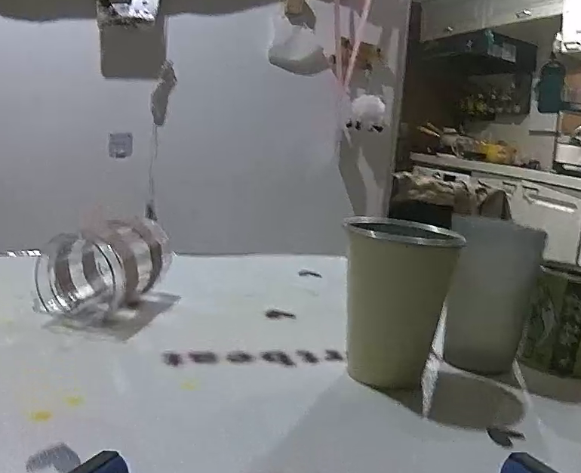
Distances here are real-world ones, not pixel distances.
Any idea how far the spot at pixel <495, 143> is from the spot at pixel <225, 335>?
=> About 328.7 cm apart.
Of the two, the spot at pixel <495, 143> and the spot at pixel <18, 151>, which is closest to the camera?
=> The spot at pixel <18, 151> sits closer.
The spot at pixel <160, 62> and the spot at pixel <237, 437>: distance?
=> About 111.2 cm.
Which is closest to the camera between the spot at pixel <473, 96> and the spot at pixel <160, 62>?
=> The spot at pixel <160, 62>, it seems.
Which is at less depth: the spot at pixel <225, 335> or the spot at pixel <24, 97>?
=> The spot at pixel <225, 335> is the nearer one.
